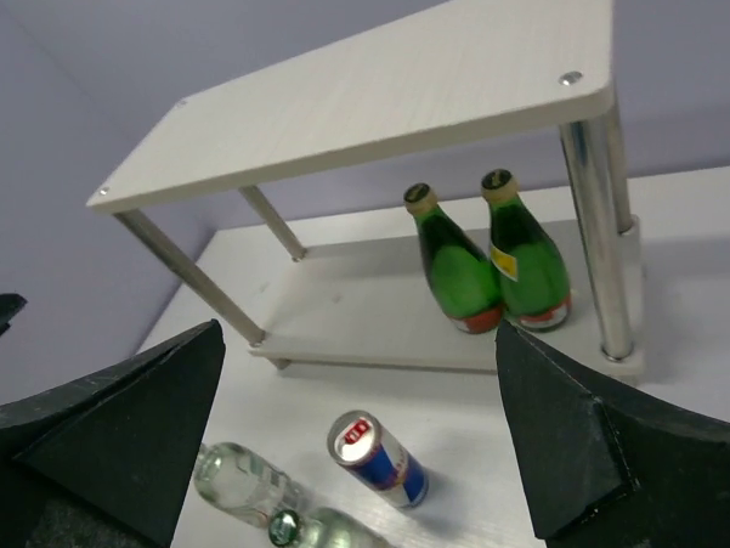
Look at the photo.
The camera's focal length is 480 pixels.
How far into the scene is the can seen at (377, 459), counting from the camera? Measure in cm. 41.8 cm
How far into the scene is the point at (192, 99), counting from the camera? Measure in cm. 57.2 cm
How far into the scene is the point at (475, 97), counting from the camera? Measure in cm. 29.0 cm
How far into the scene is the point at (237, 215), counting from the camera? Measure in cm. 103.8 cm
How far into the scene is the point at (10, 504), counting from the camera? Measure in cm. 6.6 cm
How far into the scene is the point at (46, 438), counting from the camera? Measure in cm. 7.2 cm
